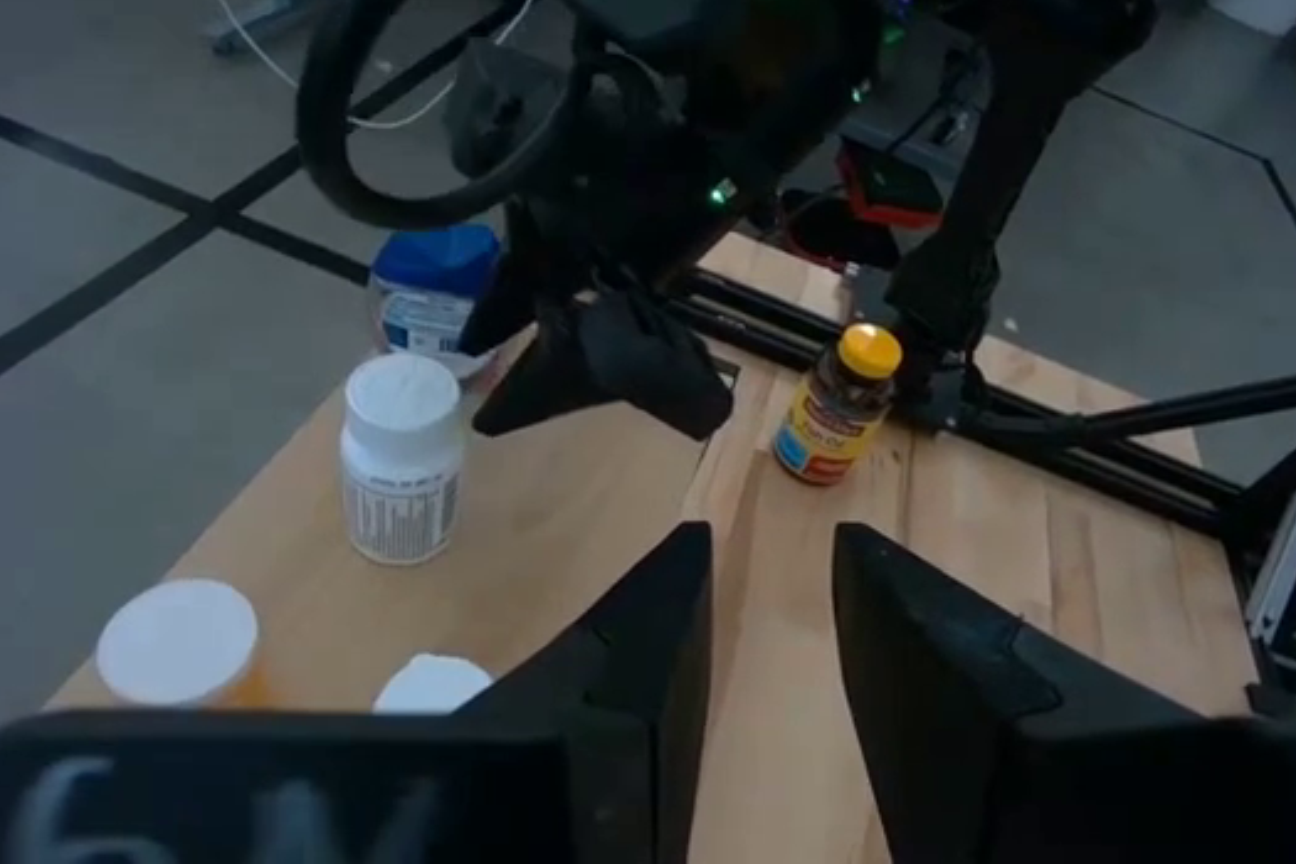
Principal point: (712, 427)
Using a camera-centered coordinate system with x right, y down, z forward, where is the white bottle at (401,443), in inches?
(-4.9, 0.3, 12.7)

